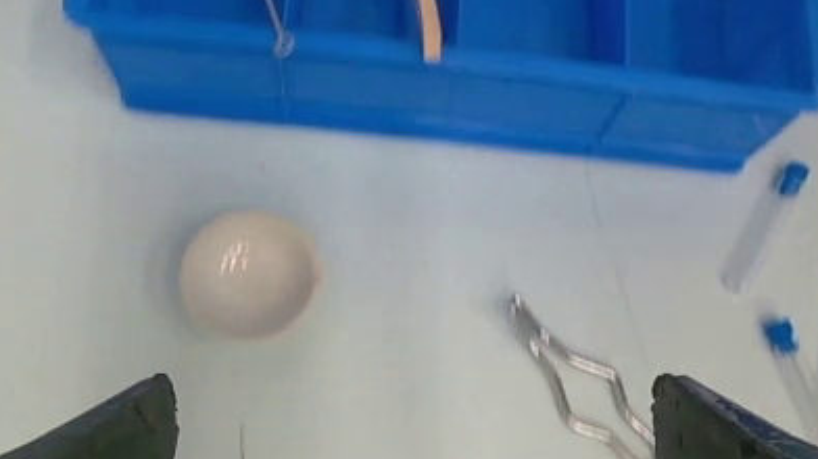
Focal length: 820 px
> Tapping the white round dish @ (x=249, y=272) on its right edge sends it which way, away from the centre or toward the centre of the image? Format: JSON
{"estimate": "away from the centre"}
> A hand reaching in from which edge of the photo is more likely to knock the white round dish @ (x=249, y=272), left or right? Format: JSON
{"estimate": "left"}
